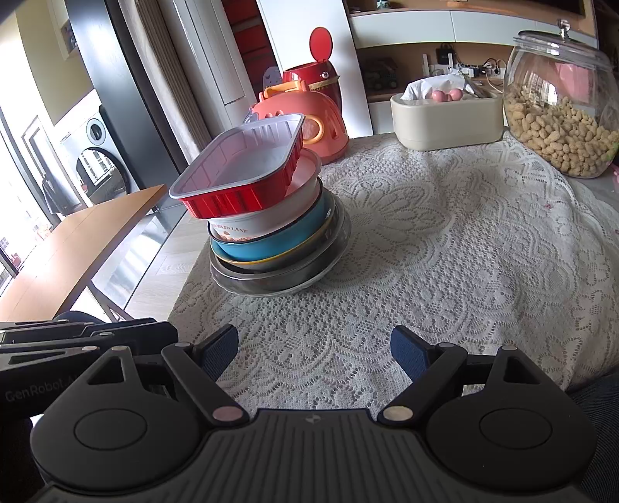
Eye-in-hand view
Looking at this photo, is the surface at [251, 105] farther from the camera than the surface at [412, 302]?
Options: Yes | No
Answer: Yes
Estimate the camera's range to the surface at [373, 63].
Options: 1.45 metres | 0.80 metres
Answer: 1.45 metres
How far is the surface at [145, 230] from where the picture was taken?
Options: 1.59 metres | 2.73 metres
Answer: 1.59 metres
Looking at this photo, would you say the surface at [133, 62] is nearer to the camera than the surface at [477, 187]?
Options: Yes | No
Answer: No
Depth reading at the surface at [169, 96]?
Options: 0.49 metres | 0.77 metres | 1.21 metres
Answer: 1.21 metres
